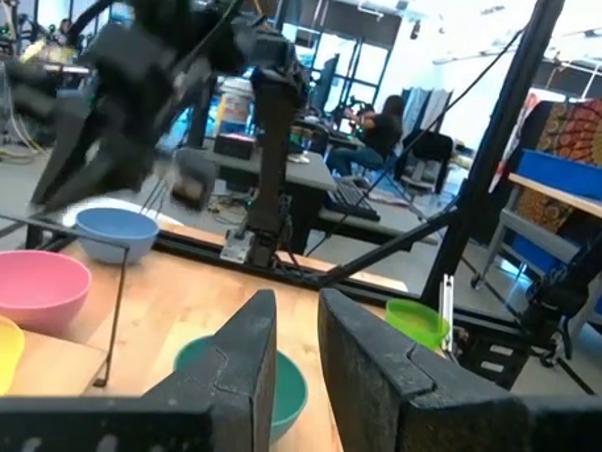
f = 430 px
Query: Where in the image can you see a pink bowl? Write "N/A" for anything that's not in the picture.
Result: <27, 289>
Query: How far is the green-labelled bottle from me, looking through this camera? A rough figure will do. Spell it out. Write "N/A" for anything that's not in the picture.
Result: N/A
